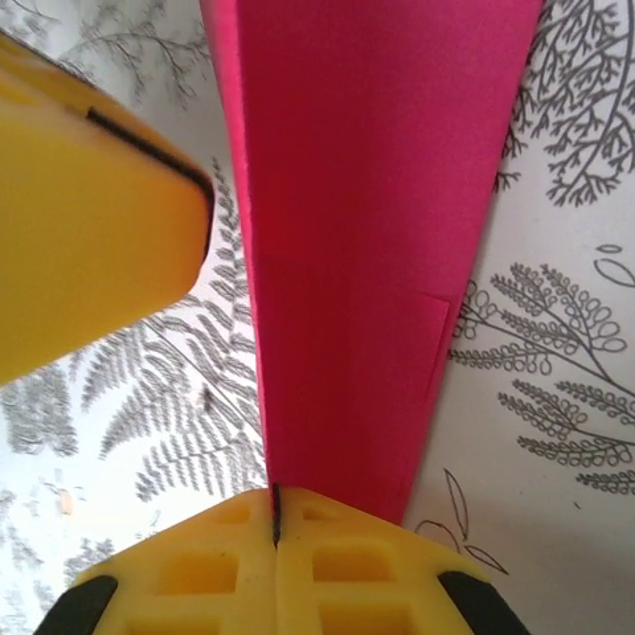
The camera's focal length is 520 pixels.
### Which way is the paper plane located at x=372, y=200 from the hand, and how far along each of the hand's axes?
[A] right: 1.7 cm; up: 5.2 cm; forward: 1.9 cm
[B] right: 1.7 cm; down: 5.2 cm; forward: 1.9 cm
A

